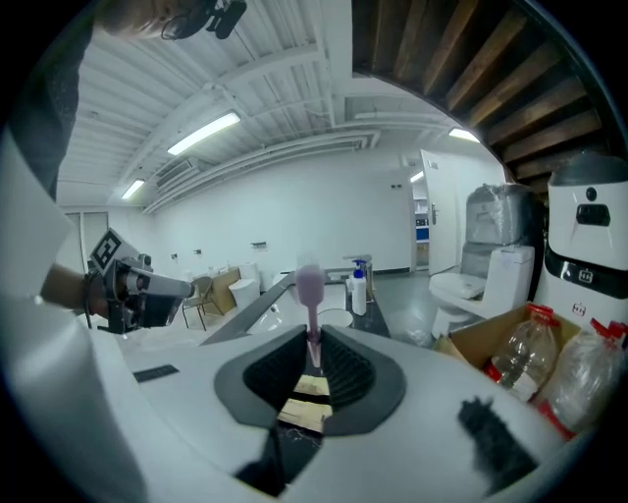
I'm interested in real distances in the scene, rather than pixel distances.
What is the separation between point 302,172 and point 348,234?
137.7 cm

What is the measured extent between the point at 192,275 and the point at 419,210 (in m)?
5.34

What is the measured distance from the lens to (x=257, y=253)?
281.1cm

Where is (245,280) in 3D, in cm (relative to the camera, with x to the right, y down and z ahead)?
(-128.6, 53.7, 256.8)

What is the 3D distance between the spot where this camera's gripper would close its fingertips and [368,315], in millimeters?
394

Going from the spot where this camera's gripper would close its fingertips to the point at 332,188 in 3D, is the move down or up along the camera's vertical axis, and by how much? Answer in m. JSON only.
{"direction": "up", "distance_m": 1.145}

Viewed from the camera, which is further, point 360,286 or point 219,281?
point 219,281

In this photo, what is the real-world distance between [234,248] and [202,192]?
5.235ft

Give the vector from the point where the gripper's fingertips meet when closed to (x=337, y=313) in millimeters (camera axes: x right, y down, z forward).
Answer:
(53, 79, 192)

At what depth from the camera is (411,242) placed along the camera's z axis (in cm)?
235.4

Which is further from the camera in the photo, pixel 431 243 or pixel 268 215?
pixel 268 215

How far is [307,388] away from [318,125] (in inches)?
113.79

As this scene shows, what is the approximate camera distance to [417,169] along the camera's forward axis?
2.15 meters

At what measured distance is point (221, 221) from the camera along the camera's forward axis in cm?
283.6

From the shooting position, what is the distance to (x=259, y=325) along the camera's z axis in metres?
0.46

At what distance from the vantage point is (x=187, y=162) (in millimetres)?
1967

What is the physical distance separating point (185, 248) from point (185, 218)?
75.5 cm

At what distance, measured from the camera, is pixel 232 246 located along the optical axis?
287.3 centimetres

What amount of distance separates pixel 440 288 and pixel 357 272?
2.686 feet

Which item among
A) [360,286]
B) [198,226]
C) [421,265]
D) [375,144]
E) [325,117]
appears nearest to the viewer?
[360,286]

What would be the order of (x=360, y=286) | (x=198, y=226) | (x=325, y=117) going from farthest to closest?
(x=198, y=226) → (x=325, y=117) → (x=360, y=286)

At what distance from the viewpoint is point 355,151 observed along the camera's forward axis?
227.1 centimetres

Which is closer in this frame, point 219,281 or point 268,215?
point 219,281

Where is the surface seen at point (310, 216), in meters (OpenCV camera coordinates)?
(-0.084, -0.611, 2.557)

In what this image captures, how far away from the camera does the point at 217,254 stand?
9.743 feet

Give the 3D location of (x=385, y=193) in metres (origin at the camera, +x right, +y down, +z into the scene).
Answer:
(1.198, -1.003, 2.311)

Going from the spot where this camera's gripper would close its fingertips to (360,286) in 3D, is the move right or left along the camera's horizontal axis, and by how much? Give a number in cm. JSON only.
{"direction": "right", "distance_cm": 13.7}
